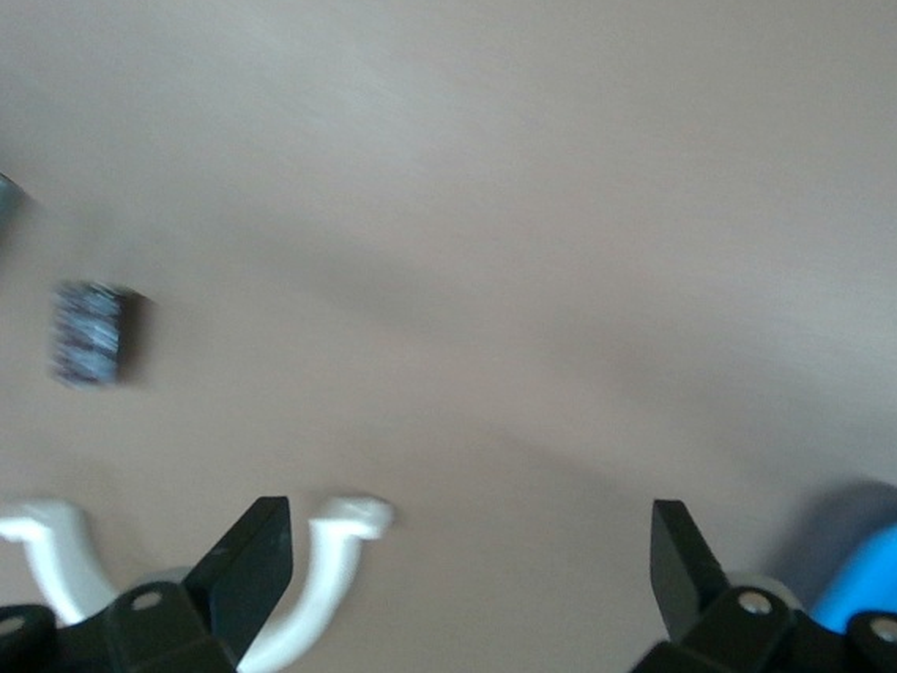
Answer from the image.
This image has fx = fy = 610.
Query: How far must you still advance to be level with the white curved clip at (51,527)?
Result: 14.6 cm
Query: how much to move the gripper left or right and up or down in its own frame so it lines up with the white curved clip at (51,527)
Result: Left by 22.9 cm, down by 6.9 cm
